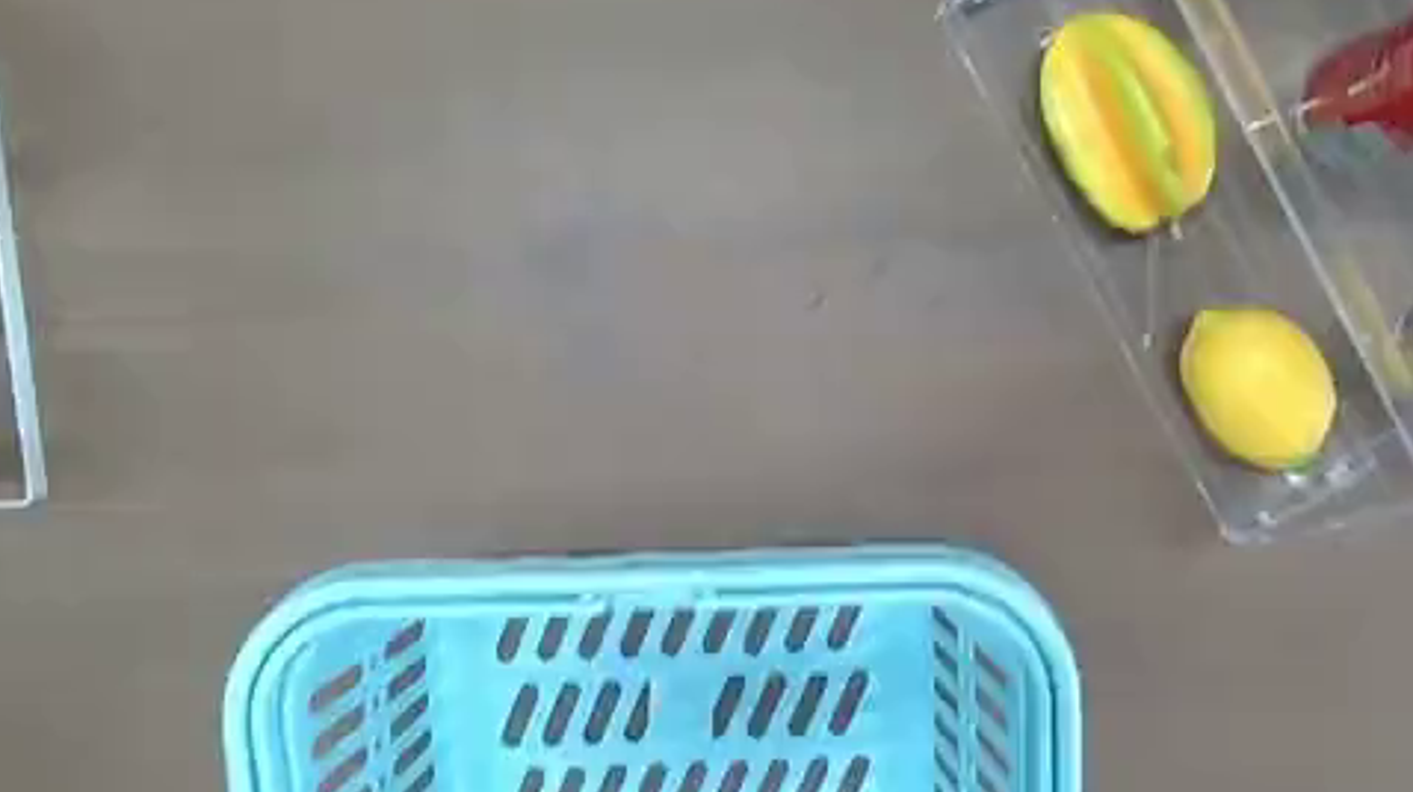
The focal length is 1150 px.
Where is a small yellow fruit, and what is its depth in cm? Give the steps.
Location: (1260, 388)
Edge pixels: (1257, 308), (1257, 468)
Apparent span = 468 − 308 = 160 px
True span ≈ 7.5 cm
Distance = focal length × true span / apparent span = 1150 × 7.5 / 160 = 53.9 cm
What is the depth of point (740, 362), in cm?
58.5
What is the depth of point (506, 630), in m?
0.60
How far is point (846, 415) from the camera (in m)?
0.59
